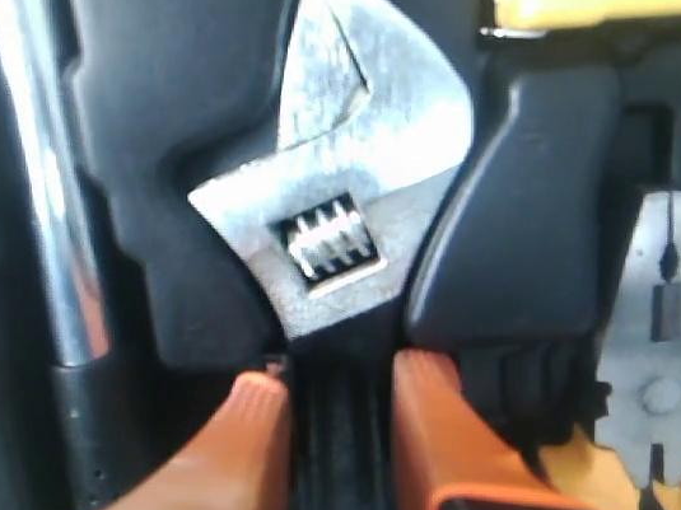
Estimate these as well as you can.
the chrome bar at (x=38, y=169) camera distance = 10.0 centimeters
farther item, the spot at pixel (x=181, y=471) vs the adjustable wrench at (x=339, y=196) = The adjustable wrench at (x=339, y=196)
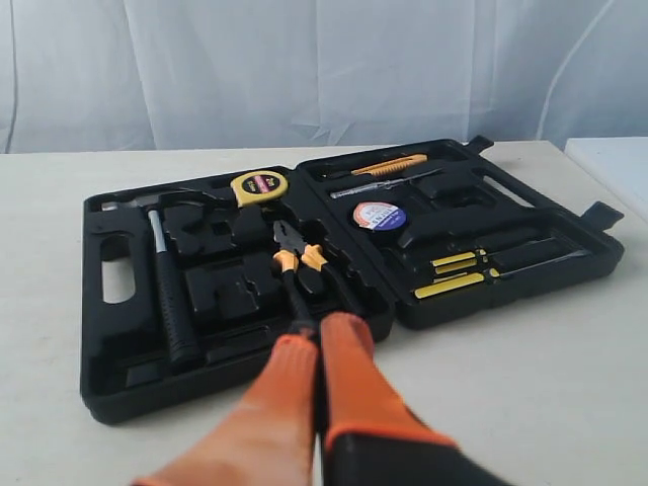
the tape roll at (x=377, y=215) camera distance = 47.0 centimeters
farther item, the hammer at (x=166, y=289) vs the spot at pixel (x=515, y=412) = The hammer at (x=166, y=289)
